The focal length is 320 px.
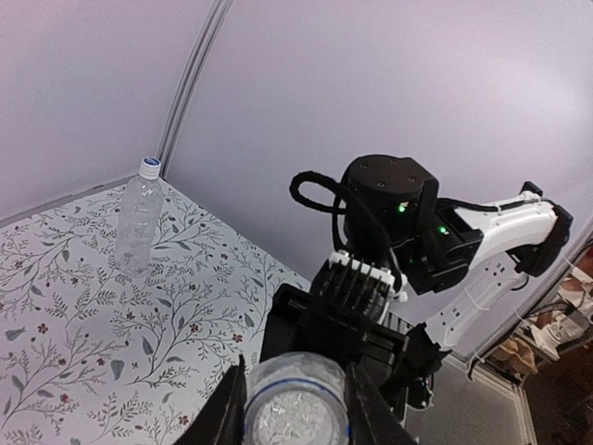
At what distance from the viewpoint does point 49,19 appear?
1.043 ft

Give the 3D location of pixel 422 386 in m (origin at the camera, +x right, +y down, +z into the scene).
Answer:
(0.278, 0.360, 0.578)

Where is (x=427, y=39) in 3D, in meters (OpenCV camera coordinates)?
(0.276, -0.370, 0.541)

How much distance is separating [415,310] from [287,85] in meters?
0.633

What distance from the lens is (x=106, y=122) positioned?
0.577m

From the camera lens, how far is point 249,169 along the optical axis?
771 mm

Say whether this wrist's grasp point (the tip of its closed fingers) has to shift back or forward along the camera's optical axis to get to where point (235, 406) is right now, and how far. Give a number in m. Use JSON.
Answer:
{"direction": "back", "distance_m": 0.021}

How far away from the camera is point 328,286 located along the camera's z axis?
135 mm

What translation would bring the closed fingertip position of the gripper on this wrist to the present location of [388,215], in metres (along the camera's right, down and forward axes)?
(0.067, -0.054, 0.124)

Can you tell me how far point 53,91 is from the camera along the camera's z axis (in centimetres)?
41.0

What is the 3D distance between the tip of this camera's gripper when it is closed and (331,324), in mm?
97

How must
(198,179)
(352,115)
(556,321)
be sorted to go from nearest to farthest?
(352,115) < (198,179) < (556,321)

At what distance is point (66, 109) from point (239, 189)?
46.1 centimetres

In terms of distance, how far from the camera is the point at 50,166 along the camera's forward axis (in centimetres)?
49.3

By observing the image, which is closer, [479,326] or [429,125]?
[429,125]

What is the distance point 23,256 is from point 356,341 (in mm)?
536

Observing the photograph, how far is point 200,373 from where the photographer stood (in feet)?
1.364

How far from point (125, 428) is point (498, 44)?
2.962 ft

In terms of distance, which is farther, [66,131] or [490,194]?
[490,194]

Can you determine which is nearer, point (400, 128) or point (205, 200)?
point (400, 128)

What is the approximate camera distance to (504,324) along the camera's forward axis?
25.55 inches

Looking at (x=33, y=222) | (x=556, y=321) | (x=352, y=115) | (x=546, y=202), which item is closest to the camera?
(x=546, y=202)

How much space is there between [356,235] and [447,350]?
39.0 cm

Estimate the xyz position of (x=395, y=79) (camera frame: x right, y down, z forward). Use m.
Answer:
(0.211, -0.290, 0.593)

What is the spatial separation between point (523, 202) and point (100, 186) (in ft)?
2.737

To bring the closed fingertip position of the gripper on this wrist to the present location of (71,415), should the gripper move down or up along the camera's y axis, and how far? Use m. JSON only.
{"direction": "down", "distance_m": 0.187}

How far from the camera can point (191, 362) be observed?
42.4cm
